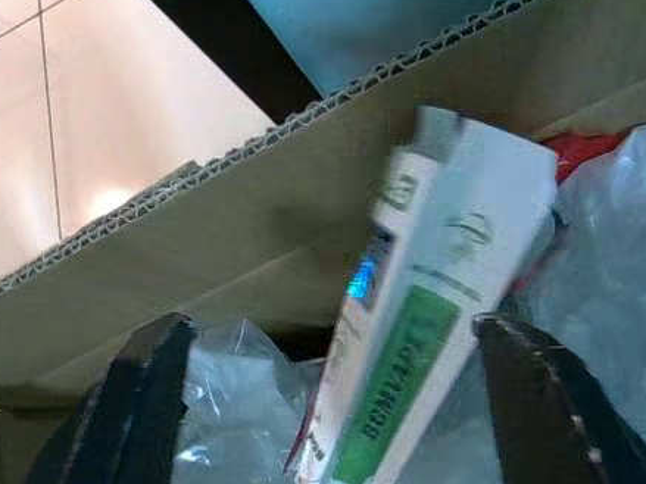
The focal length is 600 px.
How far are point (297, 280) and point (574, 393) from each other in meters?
0.159

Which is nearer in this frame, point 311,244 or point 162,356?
point 162,356

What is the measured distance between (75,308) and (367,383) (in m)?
0.103

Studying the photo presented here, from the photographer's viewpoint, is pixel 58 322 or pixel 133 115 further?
pixel 133 115

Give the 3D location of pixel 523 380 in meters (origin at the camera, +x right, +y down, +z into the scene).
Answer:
(0.031, 0.022, 0.093)

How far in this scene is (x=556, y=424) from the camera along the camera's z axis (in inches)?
3.15

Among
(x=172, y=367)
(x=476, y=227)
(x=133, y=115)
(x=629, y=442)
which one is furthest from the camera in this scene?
(x=133, y=115)

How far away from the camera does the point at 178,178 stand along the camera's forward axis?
156mm

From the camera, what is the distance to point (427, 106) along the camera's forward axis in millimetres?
152

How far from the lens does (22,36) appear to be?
3.099 ft

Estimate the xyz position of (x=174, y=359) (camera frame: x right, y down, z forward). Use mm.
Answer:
(-24, 19, 96)

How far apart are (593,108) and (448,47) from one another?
7.4 cm

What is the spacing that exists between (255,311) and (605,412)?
176mm

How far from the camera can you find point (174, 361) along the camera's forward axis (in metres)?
0.096

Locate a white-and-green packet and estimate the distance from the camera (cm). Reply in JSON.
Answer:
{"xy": [421, 324], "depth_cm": 15.6}

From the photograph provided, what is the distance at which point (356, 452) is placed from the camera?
0.573 ft

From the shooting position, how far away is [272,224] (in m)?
0.193

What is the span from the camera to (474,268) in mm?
149
